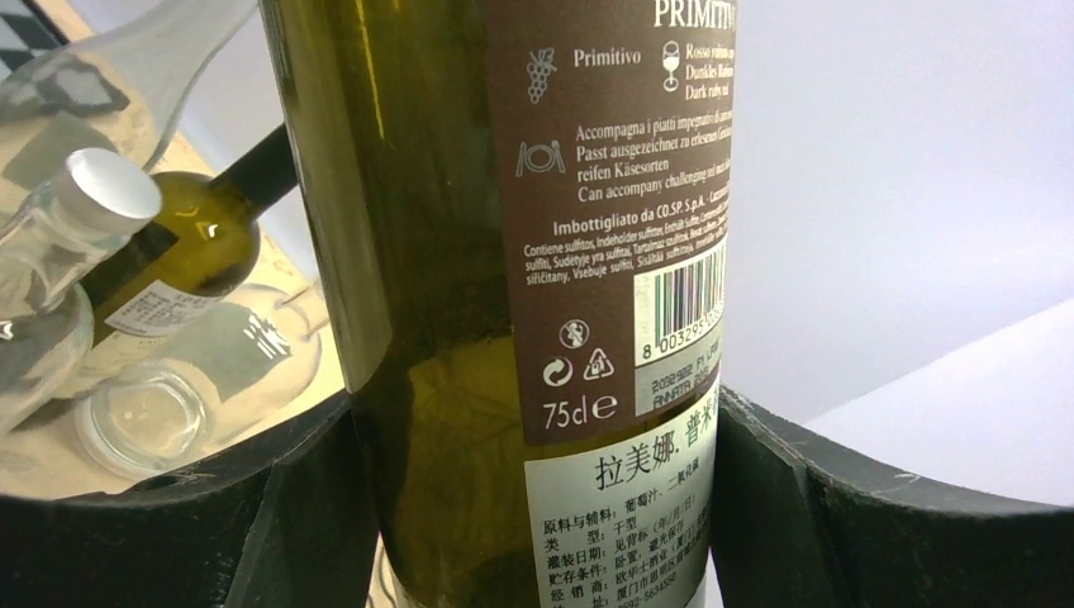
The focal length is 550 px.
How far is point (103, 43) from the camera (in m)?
0.313
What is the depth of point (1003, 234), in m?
0.655
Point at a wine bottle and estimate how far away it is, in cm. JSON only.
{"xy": [508, 127], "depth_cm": 6.7}
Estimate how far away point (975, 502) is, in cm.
6.1
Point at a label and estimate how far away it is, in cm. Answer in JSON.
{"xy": [609, 70], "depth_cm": 6.7}
